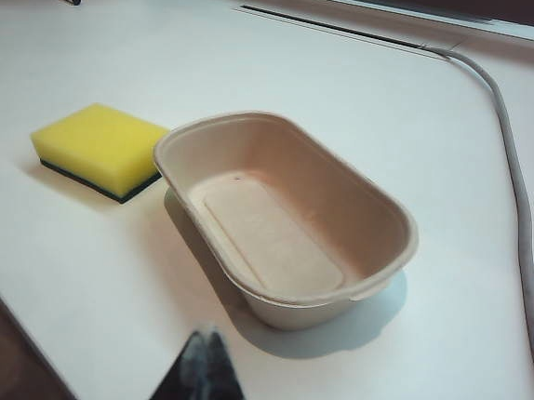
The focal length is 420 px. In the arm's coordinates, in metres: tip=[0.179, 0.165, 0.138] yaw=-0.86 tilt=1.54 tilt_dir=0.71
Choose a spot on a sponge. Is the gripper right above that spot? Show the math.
Sponge: at (100, 149)
Going straight down, the gripper lands: below the image
Error right in the image ≈ -0.115 m
Error up in the image ≈ 0.232 m
Image right, in the arm's axes = (cos(yaw), sin(yaw)) = (cos(-0.86), sin(-0.86)) = (0.652, -0.758)
Image up, in the arm's axes = (-sin(yaw), cos(yaw)) = (0.758, 0.652)
Move = error right × image right + error up × image up = -0.115 × (0.652, -0.758) + 0.232 × (0.758, 0.652) = (0.101, 0.238) m
Goal = tip + move = (0.179, 0.165) + (0.101, 0.238) = (0.280, 0.403) m
Length of the move = √(0.101² + 0.238²) = 0.259 m
Lined up (within 0.02 m)? 0.259 ≥ 0.02, so no
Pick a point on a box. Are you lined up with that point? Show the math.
Box: at (286, 217)
Going straight down, the gripper lands: below the image
Error right in the image ≈ 0.030 m
Error up in the image ≈ 0.185 m
Image right, in the arm's axes = (cos(yaw), sin(yaw)) = (cos(-0.86), sin(-0.86)) = (0.652, -0.758)
Image up, in the arm's axes = (-sin(yaw), cos(yaw)) = (0.758, 0.652)
Move = error right × image right + error up × image up = 0.030 × (0.652, -0.758) + 0.185 × (0.758, 0.652) = (0.160, 0.098) m
Goal = tip + move = (0.179, 0.165) + (0.160, 0.098) = (0.339, 0.263) m
Length of the move = √(0.160² + 0.098²) = 0.188 m
Lined up (within 0.02 m)? 0.188 ≥ 0.02, so no
